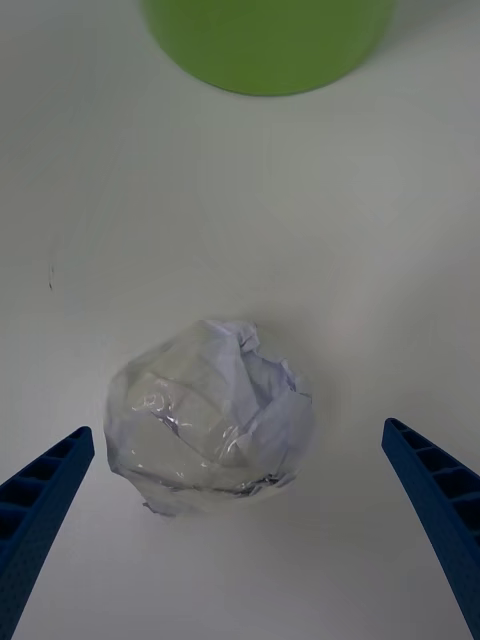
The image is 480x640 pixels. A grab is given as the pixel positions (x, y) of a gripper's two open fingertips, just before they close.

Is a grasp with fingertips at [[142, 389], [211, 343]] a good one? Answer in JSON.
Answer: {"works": false, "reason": "too_narrow"}

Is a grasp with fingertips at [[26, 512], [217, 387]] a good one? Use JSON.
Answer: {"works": false, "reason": "finger_hits_object"}

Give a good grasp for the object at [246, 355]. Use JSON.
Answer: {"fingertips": [[157, 321], [263, 522]]}

